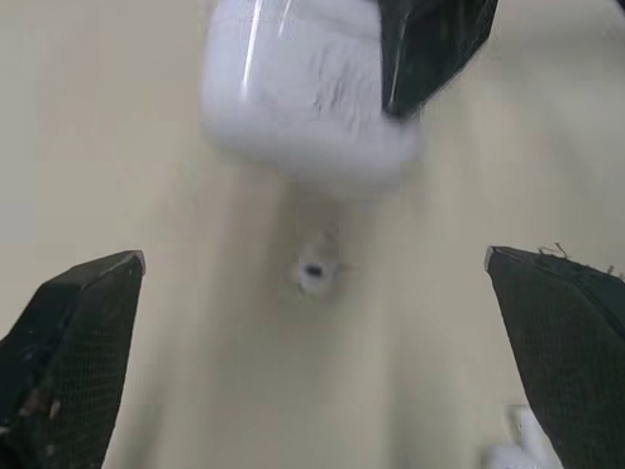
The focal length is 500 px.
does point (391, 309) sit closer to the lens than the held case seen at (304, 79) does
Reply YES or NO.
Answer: NO
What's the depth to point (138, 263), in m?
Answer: roughly 0.098 m
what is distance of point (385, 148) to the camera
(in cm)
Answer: roughly 10.8 cm
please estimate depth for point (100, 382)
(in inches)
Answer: roughly 2.9 in
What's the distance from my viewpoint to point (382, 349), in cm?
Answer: roughly 17.6 cm
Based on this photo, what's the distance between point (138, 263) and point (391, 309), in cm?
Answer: roughly 11.2 cm
